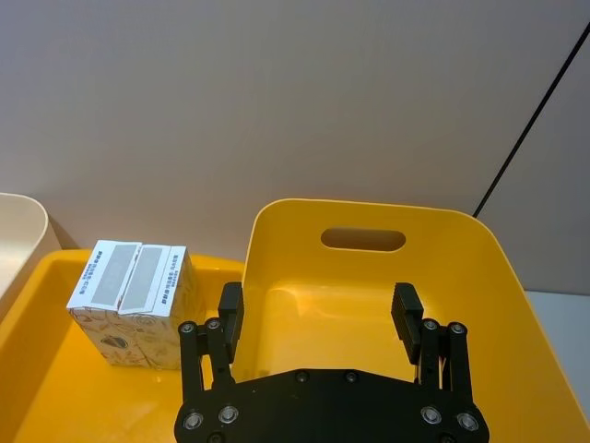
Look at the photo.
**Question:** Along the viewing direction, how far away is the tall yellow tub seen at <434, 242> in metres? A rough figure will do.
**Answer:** 0.34 m

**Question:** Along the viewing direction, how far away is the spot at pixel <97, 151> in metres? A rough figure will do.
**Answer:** 0.30 m

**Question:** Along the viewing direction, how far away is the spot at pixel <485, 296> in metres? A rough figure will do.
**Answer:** 0.30 m

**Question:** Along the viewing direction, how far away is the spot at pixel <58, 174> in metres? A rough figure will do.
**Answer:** 0.32 m

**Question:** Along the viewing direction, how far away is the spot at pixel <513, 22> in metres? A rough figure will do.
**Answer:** 0.22 m

